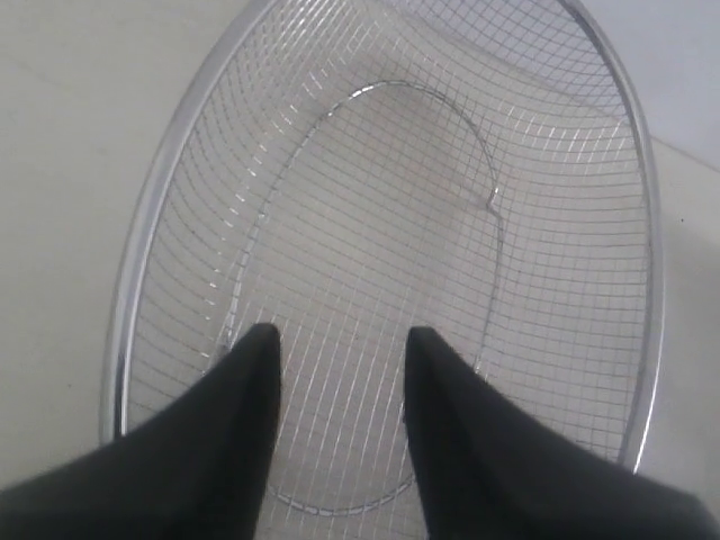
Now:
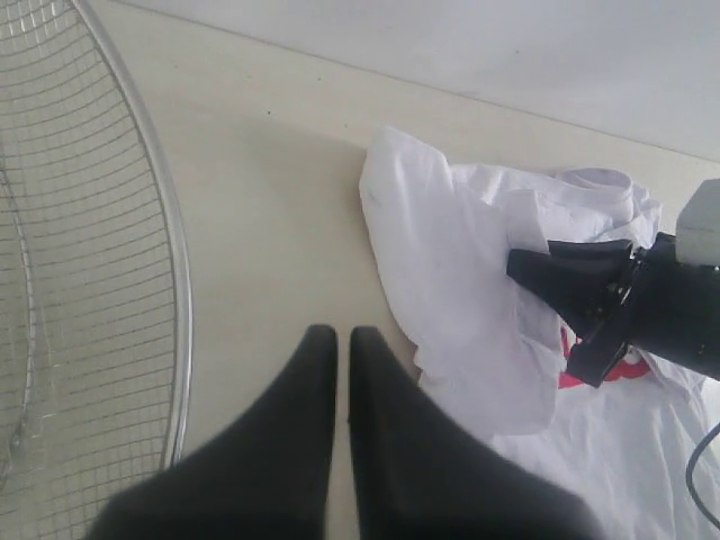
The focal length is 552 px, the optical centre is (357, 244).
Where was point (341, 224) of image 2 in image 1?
out of view
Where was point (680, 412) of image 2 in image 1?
out of view
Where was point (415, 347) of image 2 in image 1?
out of view
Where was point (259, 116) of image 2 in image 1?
[674, 221]
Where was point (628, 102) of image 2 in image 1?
out of view
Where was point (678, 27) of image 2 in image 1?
out of view
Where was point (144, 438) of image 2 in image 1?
hidden
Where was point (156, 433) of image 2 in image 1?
hidden
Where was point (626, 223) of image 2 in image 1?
out of view
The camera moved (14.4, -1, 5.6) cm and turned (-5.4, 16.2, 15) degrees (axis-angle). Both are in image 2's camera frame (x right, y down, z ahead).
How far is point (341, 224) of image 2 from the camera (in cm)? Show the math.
Same point in image 1: out of view, so can't triangulate
Depth by eye ≈ 36.0 cm
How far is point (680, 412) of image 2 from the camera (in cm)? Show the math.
Same point in image 1: out of view, so can't triangulate
Depth by eye ≈ 51.1 cm
